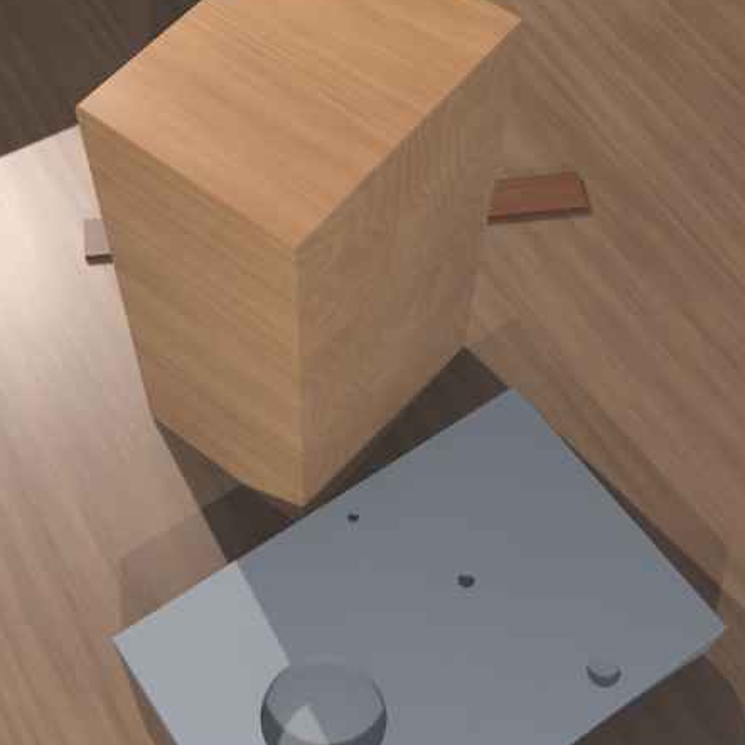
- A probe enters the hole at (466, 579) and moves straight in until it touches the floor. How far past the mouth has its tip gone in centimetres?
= 0.6
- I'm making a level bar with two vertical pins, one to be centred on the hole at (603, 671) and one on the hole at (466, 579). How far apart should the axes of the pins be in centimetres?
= 6.6
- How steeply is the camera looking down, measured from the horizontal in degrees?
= 59
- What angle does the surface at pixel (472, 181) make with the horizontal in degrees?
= 90
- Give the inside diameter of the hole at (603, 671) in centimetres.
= 1.3
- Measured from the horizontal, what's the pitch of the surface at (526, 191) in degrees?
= 0
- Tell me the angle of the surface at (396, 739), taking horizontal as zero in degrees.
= 0
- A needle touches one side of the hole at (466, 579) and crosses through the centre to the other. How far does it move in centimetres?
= 0.7
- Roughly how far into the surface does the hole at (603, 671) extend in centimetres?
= 0.3
